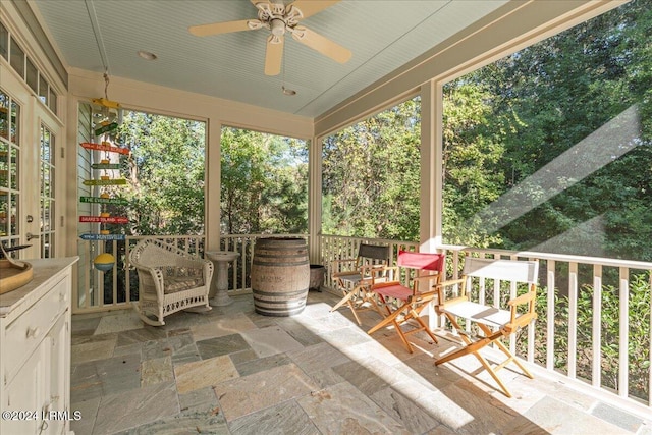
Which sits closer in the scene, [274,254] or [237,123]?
[274,254]

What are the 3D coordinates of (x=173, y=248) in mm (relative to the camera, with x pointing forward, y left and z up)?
(3525, 1872, -376)

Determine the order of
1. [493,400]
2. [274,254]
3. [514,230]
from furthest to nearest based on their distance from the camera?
[514,230], [274,254], [493,400]

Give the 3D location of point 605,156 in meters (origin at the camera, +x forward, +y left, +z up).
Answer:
(4.36, -4.25, 0.93)

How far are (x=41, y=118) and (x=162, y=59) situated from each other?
1.22 metres

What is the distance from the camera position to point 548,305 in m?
2.19

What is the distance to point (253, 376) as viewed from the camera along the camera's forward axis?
2031mm

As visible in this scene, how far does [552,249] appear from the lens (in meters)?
4.83

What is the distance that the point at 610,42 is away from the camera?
451 cm

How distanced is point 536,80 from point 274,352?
634 centimetres

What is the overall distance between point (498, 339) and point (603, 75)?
5162 mm

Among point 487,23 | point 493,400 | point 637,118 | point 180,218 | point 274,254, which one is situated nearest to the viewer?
point 493,400

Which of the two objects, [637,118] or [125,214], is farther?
[125,214]

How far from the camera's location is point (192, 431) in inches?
59.3

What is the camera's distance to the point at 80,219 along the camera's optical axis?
9.73 ft

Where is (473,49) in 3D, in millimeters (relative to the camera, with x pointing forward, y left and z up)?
(2504, -1285, 1467)

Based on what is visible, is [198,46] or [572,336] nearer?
[572,336]

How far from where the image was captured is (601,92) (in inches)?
181

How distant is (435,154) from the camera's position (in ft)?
9.48

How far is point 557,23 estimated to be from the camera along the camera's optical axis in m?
2.06

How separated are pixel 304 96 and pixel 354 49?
125cm

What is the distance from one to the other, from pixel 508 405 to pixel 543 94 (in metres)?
5.58

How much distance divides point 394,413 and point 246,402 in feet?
2.92
